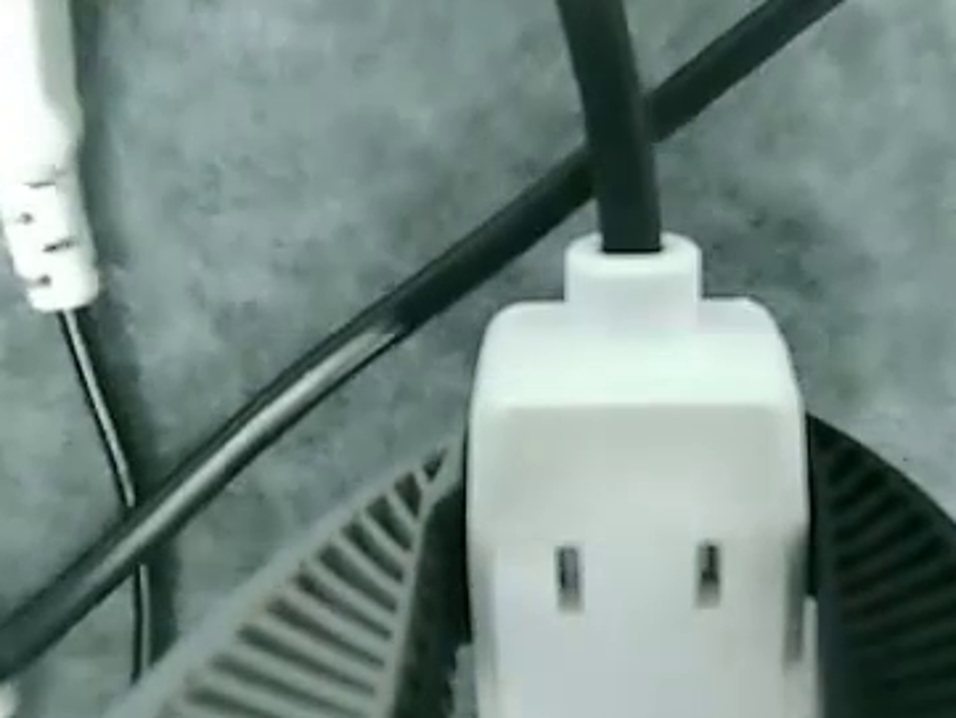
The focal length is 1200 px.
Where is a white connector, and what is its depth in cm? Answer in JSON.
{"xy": [634, 446], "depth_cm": 9.5}
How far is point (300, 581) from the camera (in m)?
0.09
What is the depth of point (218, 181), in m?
0.12
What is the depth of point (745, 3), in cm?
11.6
